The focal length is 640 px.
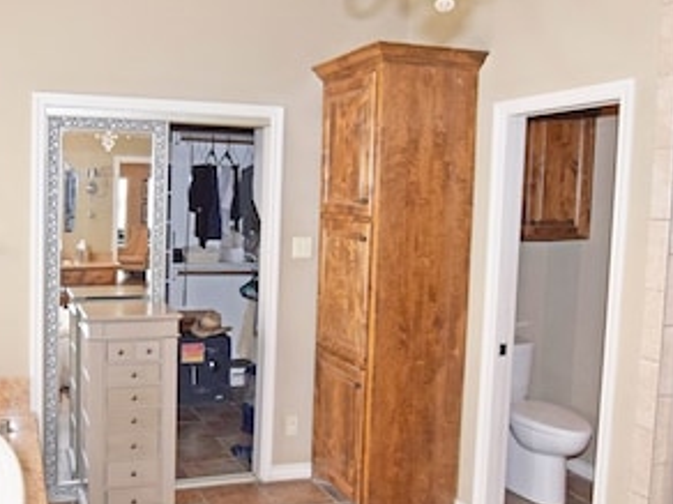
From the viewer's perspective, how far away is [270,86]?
11.1ft

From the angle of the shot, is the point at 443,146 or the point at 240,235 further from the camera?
the point at 240,235

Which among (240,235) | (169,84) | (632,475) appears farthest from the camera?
(240,235)

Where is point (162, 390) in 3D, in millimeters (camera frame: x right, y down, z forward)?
(-833, 655, 2934)

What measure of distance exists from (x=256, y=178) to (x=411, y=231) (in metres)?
0.95

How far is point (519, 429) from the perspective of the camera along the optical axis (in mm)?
3701

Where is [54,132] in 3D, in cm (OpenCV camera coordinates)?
(-138, -59, 289)

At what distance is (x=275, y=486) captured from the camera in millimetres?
3539

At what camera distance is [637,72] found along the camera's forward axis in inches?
101

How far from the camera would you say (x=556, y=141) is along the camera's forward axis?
398 cm

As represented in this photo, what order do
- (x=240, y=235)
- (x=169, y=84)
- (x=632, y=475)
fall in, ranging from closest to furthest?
(x=632, y=475)
(x=169, y=84)
(x=240, y=235)

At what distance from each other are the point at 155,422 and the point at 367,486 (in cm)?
106

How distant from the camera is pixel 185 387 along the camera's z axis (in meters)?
4.31

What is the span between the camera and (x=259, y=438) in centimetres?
355

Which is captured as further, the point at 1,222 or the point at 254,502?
the point at 254,502

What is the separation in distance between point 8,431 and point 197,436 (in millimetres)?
1509

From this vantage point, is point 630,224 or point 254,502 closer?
point 630,224

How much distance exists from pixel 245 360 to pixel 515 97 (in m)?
2.43

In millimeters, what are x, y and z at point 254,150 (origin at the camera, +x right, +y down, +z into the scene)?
(-512, -610, 3797)

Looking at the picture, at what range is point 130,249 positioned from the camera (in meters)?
3.21

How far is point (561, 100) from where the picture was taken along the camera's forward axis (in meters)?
2.85

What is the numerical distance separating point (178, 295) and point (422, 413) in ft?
5.49

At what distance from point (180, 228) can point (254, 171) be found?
596 mm
